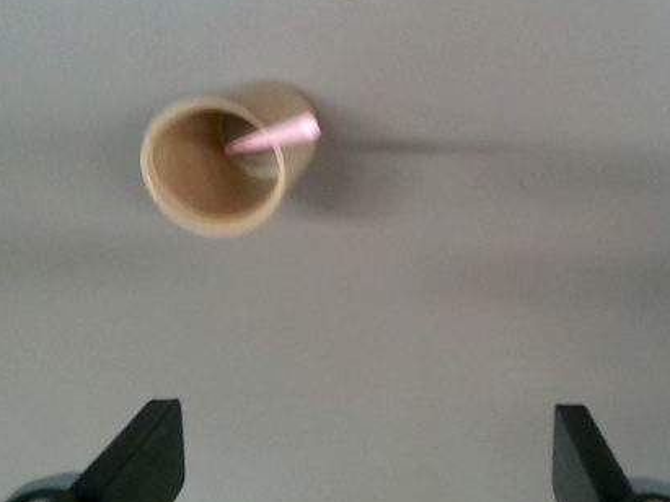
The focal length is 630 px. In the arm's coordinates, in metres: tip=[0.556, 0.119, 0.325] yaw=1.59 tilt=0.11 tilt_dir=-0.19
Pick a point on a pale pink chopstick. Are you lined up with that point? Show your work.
Pale pink chopstick: pixel (299, 129)
Spot straight below the gripper: (407, 169)
Gap right in the picture ≈ -0.070 m
Gap up in the picture ≈ 0.039 m
Picture right, in the arm's axes = (cos(yaw), sin(yaw)) = (cos(1.59), sin(1.59)) = (-0.019, 1.000)
Picture up, in the arm's axes = (-sin(yaw), cos(yaw)) = (-1.000, -0.019)
Move = gap right × picture right + gap up × picture up = -0.070 × (-0.019, 1.000) + 0.039 × (-1.000, -0.019) = (-0.038, -0.071) m
Target = tip + move = (0.556, 0.119) + (-0.038, -0.071) = (0.518, 0.048) m
Length of the move = √((-0.038)² + (-0.071)²) = 0.081 m
Lined up (within 0.02 m)? 0.081 ≥ 0.02, so no
